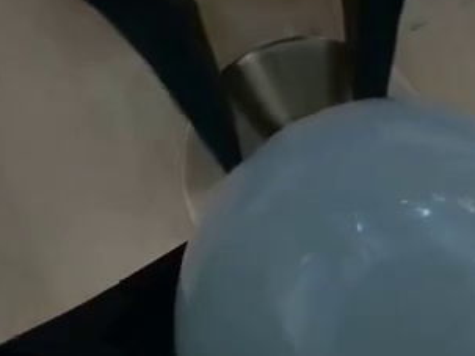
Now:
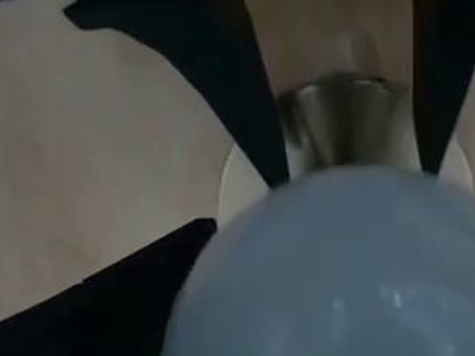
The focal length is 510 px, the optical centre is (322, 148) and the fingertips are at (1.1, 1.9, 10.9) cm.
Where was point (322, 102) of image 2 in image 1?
[264, 67]
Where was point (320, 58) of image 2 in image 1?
[259, 33]
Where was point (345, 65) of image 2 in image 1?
[284, 37]
